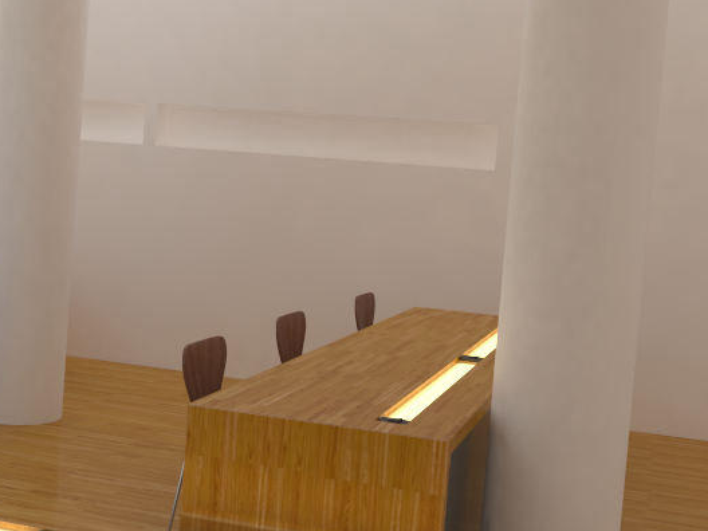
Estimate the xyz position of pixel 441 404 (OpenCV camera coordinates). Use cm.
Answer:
(27, 43, 373)

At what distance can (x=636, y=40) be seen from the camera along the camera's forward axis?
3.50 m

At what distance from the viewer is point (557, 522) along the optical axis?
359 cm

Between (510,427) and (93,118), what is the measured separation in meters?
4.79

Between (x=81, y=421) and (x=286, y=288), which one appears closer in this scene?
(x=81, y=421)

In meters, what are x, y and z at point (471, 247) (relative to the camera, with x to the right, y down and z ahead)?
(0.67, -0.11, 6.86)

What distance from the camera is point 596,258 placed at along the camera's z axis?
3533 millimetres

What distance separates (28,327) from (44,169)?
748 mm

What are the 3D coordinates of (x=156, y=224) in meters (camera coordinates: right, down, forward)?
(-1.23, -0.26, 7.36)

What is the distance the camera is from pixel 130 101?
7.36m

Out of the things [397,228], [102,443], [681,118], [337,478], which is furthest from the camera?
[397,228]

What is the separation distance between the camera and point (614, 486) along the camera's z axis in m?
3.65

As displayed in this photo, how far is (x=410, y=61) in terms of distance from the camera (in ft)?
22.6

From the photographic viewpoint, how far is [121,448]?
17.4 feet

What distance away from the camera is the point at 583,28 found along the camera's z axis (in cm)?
349

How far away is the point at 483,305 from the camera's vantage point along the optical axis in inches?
270

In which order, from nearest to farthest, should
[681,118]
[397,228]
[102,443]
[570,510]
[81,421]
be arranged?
[570,510]
[102,443]
[81,421]
[681,118]
[397,228]

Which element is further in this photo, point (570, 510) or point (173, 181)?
point (173, 181)

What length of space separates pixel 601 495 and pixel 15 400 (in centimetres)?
304

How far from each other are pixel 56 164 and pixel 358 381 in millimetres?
2246

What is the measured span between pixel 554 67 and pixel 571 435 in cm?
109

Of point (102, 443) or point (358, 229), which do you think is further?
point (358, 229)

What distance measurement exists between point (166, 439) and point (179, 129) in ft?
8.52
